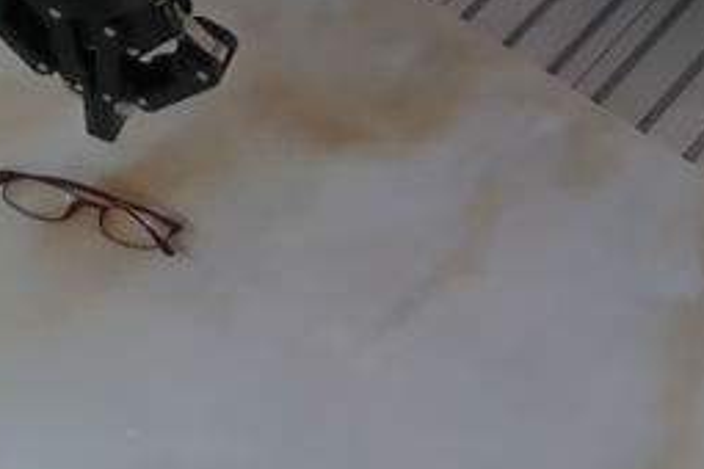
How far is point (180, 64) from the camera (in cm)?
57.8
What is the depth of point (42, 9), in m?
0.561
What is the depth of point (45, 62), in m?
0.606
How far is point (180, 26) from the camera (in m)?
0.563
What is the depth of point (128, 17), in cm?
56.1
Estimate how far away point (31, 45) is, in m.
0.599
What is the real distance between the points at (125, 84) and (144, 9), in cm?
6.5
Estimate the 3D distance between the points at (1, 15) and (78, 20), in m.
0.041
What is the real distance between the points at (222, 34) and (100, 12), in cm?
7.0
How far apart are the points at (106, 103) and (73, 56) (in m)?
0.039
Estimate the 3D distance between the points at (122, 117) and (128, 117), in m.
0.004
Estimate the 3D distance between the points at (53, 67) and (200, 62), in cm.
8.4
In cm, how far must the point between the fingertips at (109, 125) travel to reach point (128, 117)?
2.4
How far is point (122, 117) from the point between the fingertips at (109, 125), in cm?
2.6
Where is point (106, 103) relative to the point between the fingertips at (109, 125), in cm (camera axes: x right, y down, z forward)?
0.7, -0.8, -3.5
